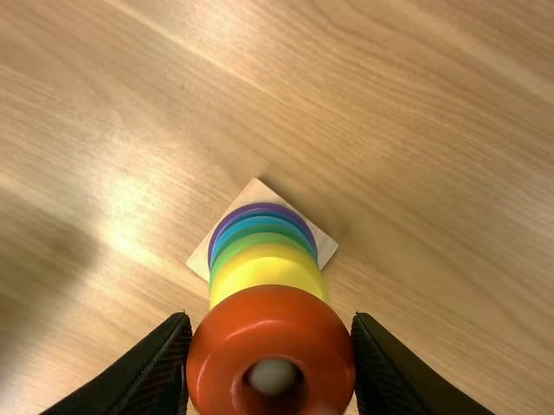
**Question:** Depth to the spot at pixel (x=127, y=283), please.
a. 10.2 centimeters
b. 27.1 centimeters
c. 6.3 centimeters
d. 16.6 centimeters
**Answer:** b.

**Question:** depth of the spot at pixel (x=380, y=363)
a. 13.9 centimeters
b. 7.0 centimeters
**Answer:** b.

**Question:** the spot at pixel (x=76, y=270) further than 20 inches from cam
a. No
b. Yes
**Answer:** a.

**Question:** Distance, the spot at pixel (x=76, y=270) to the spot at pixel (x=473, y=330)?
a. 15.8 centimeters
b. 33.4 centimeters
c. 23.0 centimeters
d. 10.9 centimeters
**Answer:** b.

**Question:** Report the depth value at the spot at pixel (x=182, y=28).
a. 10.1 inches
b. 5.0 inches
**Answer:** a.

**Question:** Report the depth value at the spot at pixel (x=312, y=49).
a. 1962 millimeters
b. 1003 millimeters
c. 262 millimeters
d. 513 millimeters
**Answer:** c.

